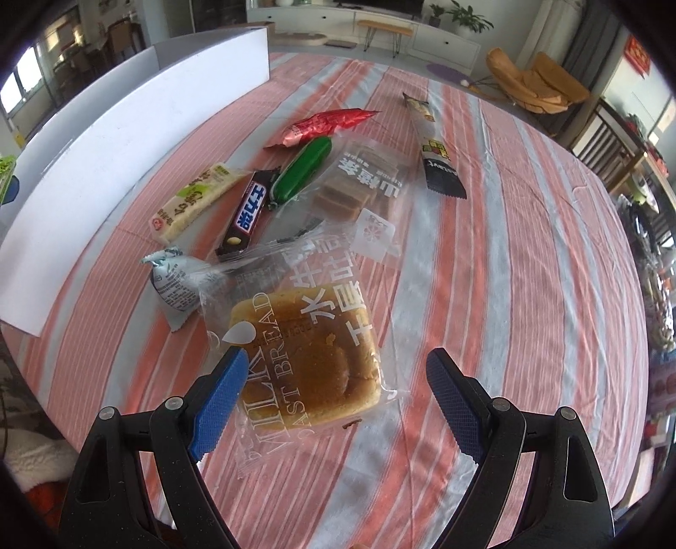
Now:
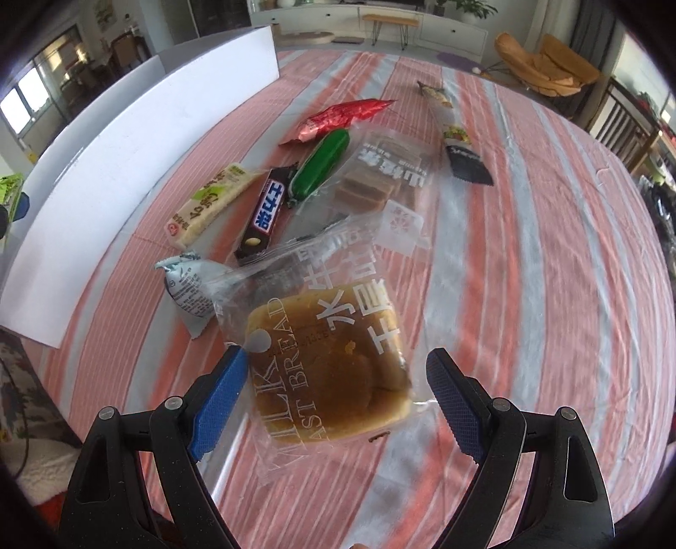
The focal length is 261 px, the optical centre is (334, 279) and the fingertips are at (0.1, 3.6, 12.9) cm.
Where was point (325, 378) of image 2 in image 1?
[307, 367]
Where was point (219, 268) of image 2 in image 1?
[201, 265]
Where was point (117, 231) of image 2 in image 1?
[101, 222]
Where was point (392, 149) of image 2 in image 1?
[371, 159]
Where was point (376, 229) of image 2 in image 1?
[352, 236]
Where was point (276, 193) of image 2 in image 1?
[258, 195]
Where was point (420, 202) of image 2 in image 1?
[393, 212]
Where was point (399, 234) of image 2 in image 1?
[371, 241]
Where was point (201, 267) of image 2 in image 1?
[187, 263]
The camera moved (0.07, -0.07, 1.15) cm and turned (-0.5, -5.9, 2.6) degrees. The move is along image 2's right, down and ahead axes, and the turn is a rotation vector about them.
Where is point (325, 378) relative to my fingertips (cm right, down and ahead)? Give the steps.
Same point in image 1: (307, 367)
Lens distortion: too large to triangulate
Estimated depth ≈ 10.3 cm
Right of the camera ≈ -0.4 cm
Down from the camera ≈ 4.2 cm
Offset = (right, down, depth) - fingertips = (-0.4, 4.2, 10.3) - (0.1, 3.6, 12.9) = (-0.5, 0.6, -2.6) cm
Between the fingers? maybe
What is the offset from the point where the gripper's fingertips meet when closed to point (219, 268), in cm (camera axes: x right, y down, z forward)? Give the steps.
Same point in image 1: (201, 265)
Lens distortion: too large to triangulate
Estimated depth ≈ 15.3 cm
Right of the camera ≈ -7.2 cm
Down from the camera ≈ -0.7 cm
Offset = (right, down, depth) - fingertips = (-7.2, -0.7, 15.3) - (0.1, 3.6, 12.9) = (-7.3, -4.3, 2.4) cm
Between the fingers? no
